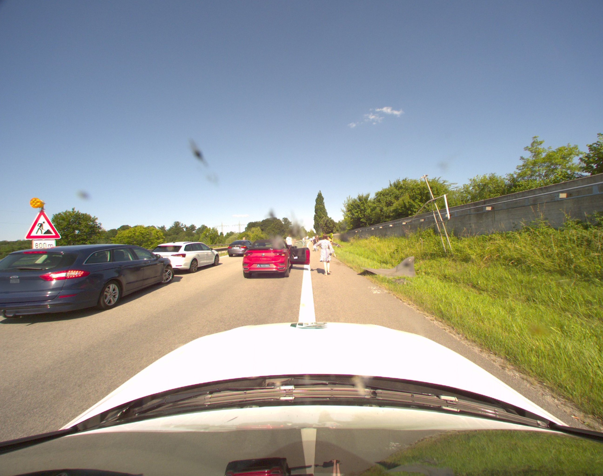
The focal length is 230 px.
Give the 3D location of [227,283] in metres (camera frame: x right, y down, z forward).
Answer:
(-2.71, 1.59, 7.79)

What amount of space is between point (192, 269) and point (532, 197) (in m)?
13.2

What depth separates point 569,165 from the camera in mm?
8639

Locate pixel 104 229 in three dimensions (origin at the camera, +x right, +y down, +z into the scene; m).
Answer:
(-29.82, -0.96, 33.49)

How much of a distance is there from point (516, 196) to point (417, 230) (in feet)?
22.0

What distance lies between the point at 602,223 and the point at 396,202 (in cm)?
1699

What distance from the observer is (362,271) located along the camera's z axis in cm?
985

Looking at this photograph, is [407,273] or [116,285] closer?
[116,285]

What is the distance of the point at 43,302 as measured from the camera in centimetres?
416

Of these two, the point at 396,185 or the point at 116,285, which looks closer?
the point at 116,285

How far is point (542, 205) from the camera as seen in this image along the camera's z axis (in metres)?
7.05

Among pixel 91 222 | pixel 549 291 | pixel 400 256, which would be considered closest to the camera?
pixel 549 291

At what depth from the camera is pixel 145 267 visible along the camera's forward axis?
6593 millimetres

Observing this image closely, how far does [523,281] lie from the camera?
5627 millimetres

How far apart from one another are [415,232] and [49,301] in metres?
16.2

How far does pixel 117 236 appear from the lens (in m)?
40.0

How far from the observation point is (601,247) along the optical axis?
483 cm

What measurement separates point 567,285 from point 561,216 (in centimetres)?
260

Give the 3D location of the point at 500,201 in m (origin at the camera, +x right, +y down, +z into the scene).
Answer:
(7.11, -1.27, 8.22)

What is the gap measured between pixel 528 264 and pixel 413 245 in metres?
6.99

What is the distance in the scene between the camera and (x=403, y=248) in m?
13.2

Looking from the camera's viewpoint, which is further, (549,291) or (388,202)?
(388,202)

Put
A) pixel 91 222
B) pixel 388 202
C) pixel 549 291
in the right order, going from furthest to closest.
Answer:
pixel 91 222
pixel 388 202
pixel 549 291
